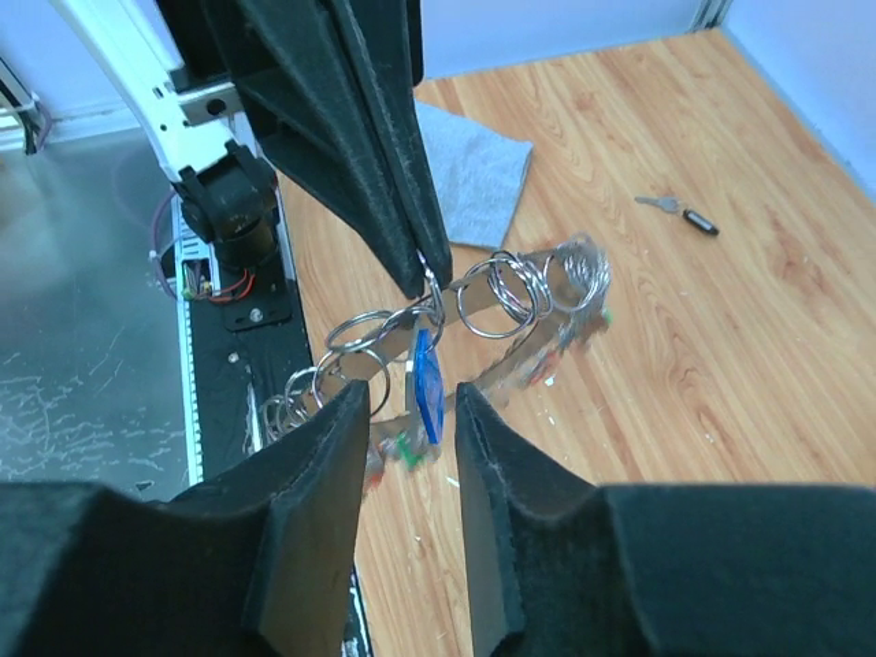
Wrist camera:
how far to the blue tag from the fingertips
~0.9 cm.
